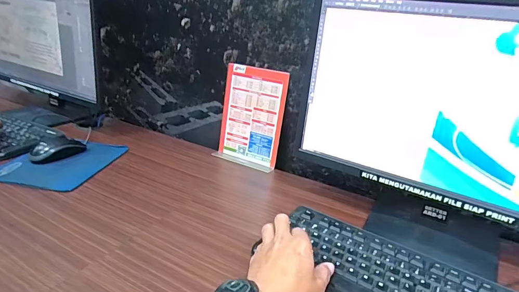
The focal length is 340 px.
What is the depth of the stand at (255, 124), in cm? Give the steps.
Edges: (261, 68), (243, 165)
Physical size ≈ 22.1 cm
Size in the image = √((261 − 243)² + (165 − 68)²) = 99 px
Distance from the camera = focal length × physical size / size in the image = 340 × 22.1 / 99 = 75.9 cm
